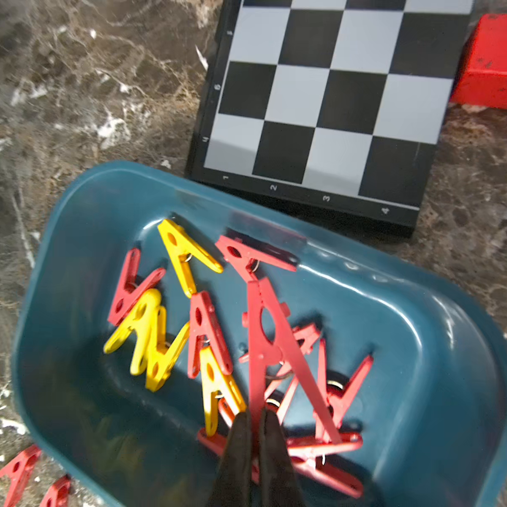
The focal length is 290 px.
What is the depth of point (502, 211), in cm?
16.4
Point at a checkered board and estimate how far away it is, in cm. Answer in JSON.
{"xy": [329, 85], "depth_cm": 16.4}
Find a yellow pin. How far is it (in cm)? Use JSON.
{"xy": [183, 249], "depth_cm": 20.4}
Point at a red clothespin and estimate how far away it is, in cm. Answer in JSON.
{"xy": [17, 469], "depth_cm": 24.6}
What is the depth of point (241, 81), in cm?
17.9
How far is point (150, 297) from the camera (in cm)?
21.0
